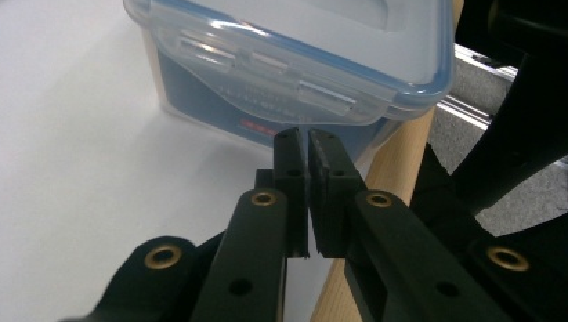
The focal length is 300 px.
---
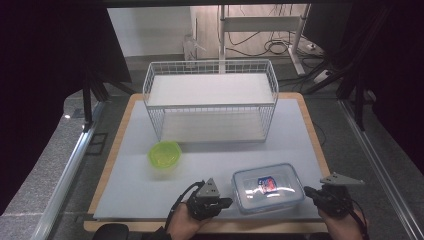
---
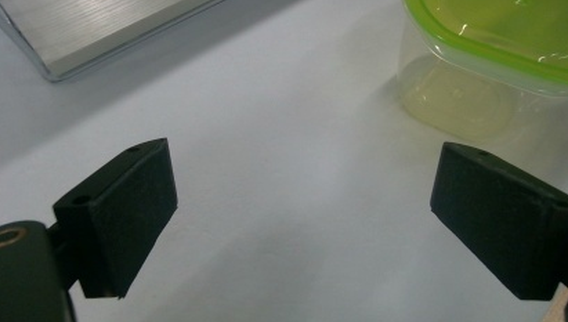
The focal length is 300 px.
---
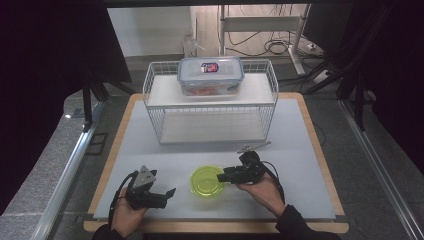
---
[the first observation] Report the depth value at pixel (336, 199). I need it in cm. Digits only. 8.2
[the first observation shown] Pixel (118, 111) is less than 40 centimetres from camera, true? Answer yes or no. yes
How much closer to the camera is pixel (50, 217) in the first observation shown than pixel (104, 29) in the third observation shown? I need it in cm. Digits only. 7.6
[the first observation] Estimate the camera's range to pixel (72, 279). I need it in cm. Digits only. 11.1
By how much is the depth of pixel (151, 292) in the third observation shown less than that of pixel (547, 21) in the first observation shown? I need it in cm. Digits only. 5.6
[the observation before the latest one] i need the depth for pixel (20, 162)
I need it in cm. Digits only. 16.1
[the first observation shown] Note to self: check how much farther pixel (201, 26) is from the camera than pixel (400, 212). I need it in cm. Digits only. 3.5
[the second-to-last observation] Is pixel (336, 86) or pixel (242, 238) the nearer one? pixel (242, 238)
